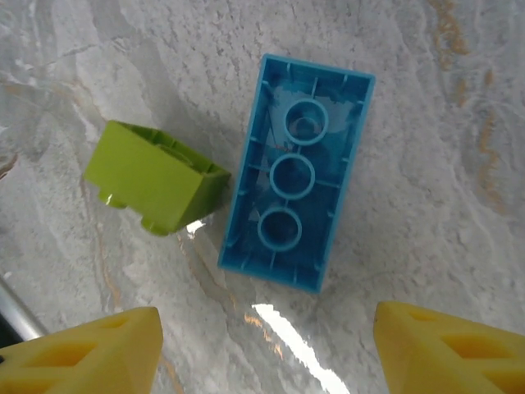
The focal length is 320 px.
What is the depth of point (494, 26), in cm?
10.2
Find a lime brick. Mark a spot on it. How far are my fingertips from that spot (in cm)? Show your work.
Where the fingertips would meet: pixel (267, 318), depth ≈ 9.3 cm
Lime brick: pixel (156, 176), depth ≈ 8.8 cm
Ahead = object depth - fingertip depth = 8.8 - 9.3 = -0.5 cm
Right of the fingertips ≈ -3.1 cm
Down from the fingertips ≈ -4.1 cm
Distance = √(ahead² + right² + down²) = √((-0.5)² + (-3.1)² + (-4.1)²) = 5.2 cm
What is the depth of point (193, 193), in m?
0.09
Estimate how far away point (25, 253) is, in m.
0.13
